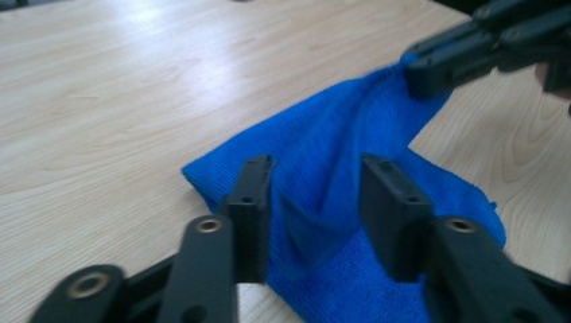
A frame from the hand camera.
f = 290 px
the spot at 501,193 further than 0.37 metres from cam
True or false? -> False.
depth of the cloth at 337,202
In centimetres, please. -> The depth is 11.4 centimetres.
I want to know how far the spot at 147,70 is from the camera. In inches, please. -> Close to 10.6 inches.
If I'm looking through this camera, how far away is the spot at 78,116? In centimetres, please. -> Roughly 22.3 centimetres from the viewpoint.
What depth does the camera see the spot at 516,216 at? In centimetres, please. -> Depth: 20.9 centimetres.
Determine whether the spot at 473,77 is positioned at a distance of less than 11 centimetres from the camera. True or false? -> False.
